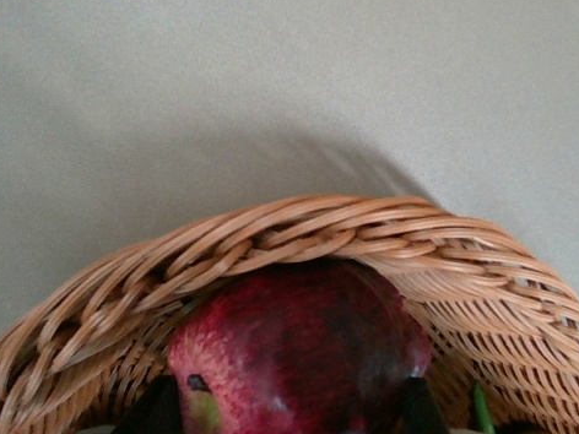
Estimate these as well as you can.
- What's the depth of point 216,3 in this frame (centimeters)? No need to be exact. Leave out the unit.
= 17
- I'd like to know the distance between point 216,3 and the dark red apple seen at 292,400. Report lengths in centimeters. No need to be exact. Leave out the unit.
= 13
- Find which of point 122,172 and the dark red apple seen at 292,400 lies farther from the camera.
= point 122,172
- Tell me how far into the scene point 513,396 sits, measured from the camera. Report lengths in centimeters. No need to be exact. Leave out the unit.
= 21
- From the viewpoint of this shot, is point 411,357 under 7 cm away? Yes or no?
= no
